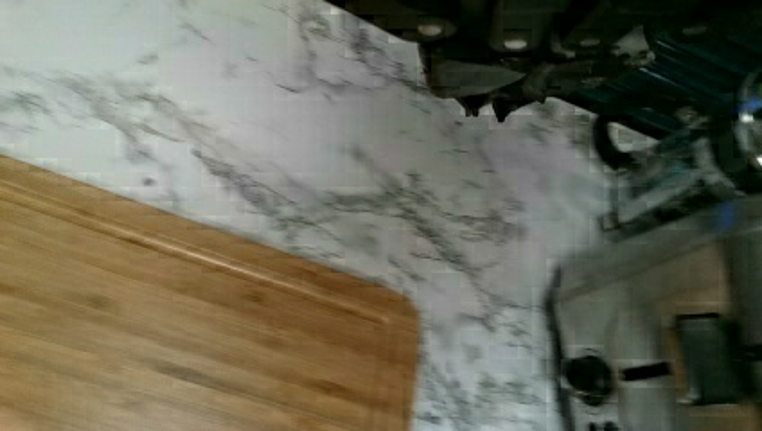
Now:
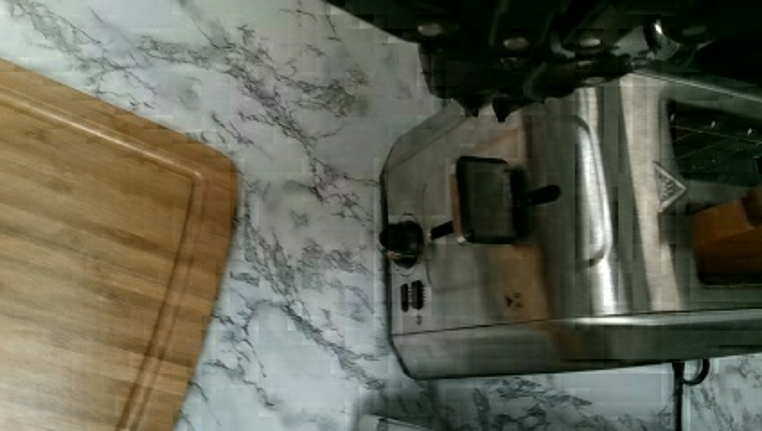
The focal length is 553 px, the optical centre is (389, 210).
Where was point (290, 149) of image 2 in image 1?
[458, 283]
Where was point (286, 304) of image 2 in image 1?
out of view
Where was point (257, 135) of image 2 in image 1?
[429, 272]
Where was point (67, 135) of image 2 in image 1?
[277, 294]
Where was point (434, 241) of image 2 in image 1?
[625, 383]
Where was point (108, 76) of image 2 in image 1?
[302, 232]
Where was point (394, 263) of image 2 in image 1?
[578, 399]
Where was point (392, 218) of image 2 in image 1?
[568, 350]
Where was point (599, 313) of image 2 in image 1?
out of view
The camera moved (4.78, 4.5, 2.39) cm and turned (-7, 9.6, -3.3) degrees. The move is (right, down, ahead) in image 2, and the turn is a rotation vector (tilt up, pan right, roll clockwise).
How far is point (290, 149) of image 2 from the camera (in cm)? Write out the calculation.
Same point in image 1: (458, 283)
Lens distortion: small
Without the rotation = (458, 283) rotated by (7, -9.6, 3.3) degrees = (362, 216)
Parallax in x = 362 - 290 = 72 px
Pixels from centre = 362 - 389 = -27 px
Depth = (focal length * move right - pixels from centre * move ahead) / parallax = (553 * 4.78 - (-27) * 2.39) / 72 = (2643.34 - (-64.53)) / 72 = 2707.87 / 72 = 37.6 cm
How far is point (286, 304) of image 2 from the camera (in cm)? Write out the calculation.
Same point in image 1: out of view, so can't triangulate
Depth by eye ≈ 34.5 cm
